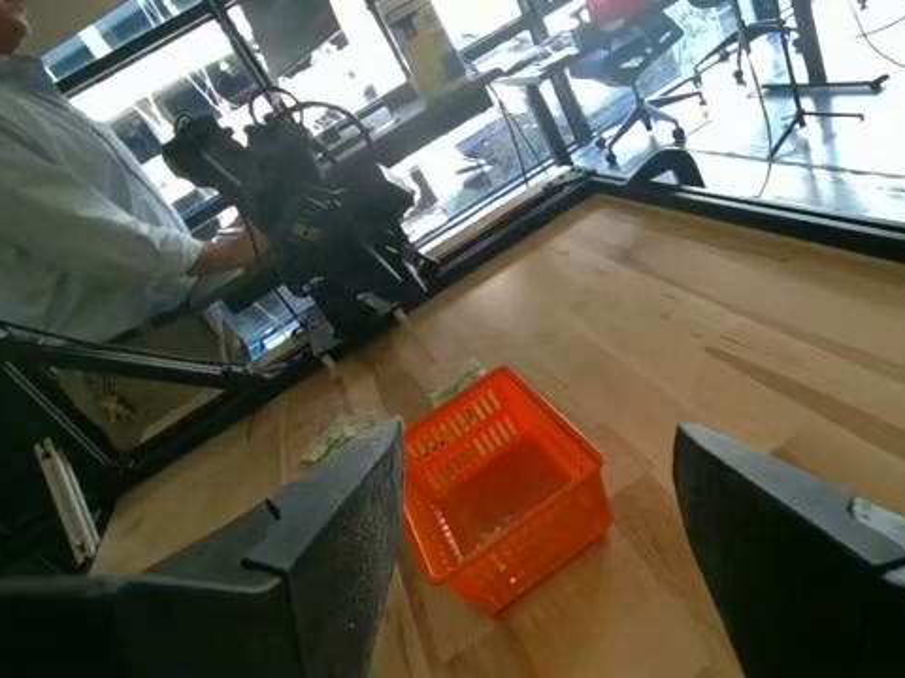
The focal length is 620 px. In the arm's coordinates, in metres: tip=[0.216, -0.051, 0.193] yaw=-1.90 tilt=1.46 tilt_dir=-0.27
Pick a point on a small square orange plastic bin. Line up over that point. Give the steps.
Small square orange plastic bin: pixel (493, 451)
Where the gripper would land: below the image
Error right in the image ≈ -0.109 m
Error up in the image ≈ 0.283 m
Image right, in the arm's axes = (cos(yaw), sin(yaw)) = (cos(-1.90), sin(-1.90)) = (-0.323, -0.946)
Image up, in the arm's axes = (-sin(yaw), cos(yaw)) = (0.946, -0.323)
Move = error right · image right + error up · image up = -0.109 · (-0.323, -0.946) + 0.283 · (0.946, -0.323) = (0.303, 0.012) m
New position = tip + move = (0.216, -0.051) + (0.303, 0.012) = (0.519, -0.039) m
Length of the move = √(0.303² + 0.012²) = 0.303 m
Already lined up (within 0.02 m)? 0.303 ≥ 0.02, so no
